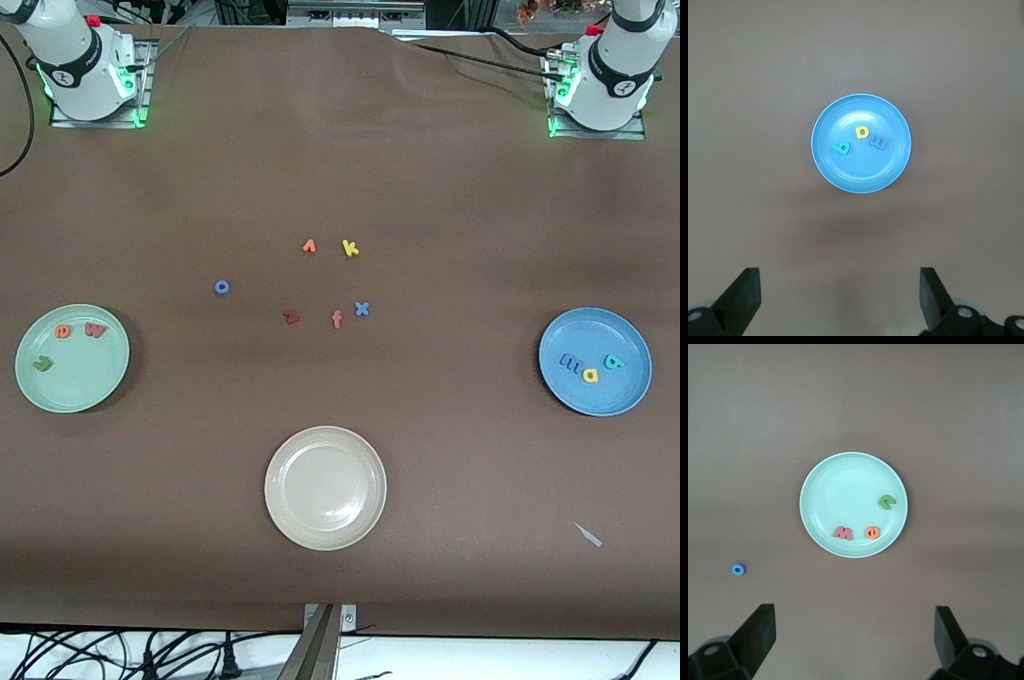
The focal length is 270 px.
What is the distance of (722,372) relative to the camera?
50.6cm

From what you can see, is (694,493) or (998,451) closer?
(998,451)

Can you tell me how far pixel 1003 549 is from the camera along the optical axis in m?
0.504

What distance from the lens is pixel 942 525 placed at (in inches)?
20.08

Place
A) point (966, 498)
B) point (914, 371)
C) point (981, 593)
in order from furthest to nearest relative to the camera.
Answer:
point (981, 593), point (966, 498), point (914, 371)

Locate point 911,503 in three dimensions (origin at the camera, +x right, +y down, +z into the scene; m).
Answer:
(0.105, -0.015, 0.509)

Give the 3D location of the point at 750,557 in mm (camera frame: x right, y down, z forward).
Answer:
(-218, 94, 580)

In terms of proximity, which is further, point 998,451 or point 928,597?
point 928,597

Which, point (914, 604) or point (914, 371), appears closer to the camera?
point (914, 371)

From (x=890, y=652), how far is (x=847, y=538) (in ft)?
0.909

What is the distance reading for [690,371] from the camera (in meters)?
0.514

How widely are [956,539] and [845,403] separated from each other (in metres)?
0.325

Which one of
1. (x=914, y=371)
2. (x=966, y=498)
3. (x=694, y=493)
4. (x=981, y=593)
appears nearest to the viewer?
(x=914, y=371)

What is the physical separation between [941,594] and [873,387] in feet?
1.371

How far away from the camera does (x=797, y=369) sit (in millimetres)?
487

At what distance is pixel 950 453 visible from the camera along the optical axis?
48.0 cm

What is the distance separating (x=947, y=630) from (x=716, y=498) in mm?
552

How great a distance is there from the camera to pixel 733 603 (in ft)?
2.002

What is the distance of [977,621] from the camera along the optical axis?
0.542 m

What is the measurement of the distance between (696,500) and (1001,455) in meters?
0.595

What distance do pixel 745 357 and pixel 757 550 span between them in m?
0.362

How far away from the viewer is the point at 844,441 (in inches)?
19.76

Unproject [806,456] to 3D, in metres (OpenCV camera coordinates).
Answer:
(-0.091, -0.103, 0.518)
